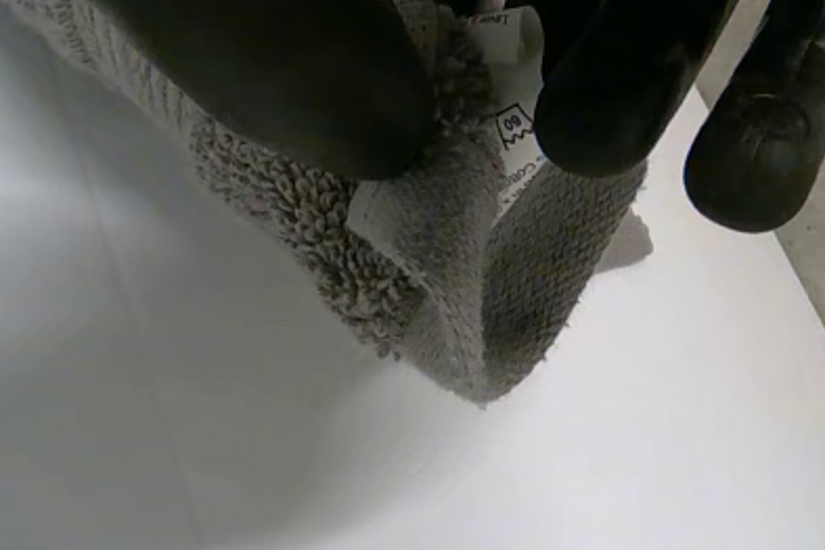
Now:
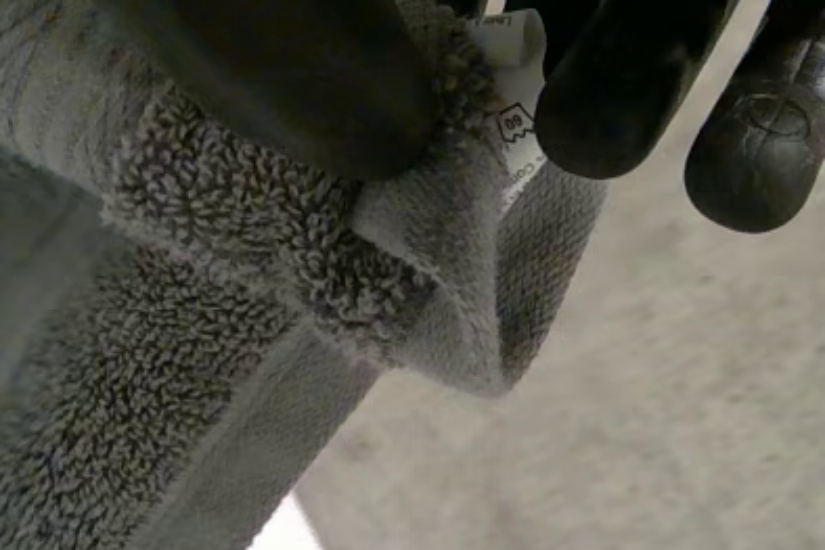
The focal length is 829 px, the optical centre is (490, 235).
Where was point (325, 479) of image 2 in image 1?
[824, 236]
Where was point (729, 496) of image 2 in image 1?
out of view
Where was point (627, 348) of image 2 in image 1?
out of view
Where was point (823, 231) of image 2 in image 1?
out of view
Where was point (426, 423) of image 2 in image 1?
out of view
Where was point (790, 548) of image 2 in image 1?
out of view
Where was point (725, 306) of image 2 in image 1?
out of view
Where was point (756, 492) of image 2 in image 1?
out of view
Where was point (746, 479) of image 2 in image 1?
out of view
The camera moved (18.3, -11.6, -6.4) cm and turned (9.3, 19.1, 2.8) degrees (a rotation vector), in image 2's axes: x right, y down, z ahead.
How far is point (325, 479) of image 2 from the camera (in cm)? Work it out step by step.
Match in image 1: (824, 236)
Lens distortion: small
Corrected for the turn = (824, 236) rotated by (-9.3, -19.1, -2.8) degrees = (536, 359)
Disparity in x = 536 − 325 = 211 px
Pixels from centre = 536 − 490 = 46 px
Depth = (focal length × move right − pixels from centre × move ahead) ÷ disparity = (829 × 18.3 − 46 × (-6.4)) ÷ 211 = (15170.7 − (-294.4)) ÷ 211 = 15465.1 ÷ 211 = 73.3 cm
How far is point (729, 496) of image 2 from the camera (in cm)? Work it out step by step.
Match in image 1: out of view, so can't triangulate
Estimated depth ≈ 63.3 cm
